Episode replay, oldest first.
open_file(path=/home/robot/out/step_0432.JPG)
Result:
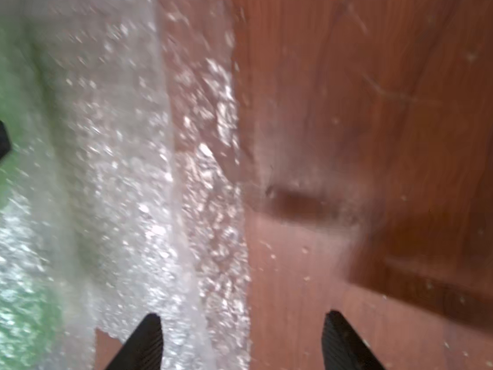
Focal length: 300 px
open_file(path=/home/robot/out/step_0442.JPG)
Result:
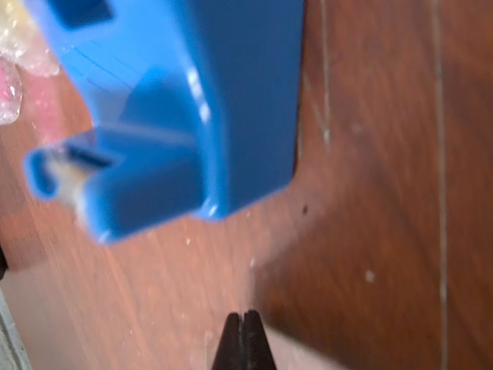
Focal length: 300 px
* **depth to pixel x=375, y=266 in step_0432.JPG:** 10 cm
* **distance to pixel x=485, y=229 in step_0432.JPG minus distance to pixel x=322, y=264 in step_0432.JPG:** -3 cm
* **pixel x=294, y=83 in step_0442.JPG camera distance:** 6 cm
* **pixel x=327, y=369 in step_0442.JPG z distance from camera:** 9 cm
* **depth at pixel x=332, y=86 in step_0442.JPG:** 6 cm
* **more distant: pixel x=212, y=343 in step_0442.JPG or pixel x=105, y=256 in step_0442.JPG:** Pixel x=105, y=256 in step_0442.JPG
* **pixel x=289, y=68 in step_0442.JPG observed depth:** 6 cm
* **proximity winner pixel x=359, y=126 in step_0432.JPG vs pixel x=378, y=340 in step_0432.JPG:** Pixel x=359, y=126 in step_0432.JPG
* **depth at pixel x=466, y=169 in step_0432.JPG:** 7 cm
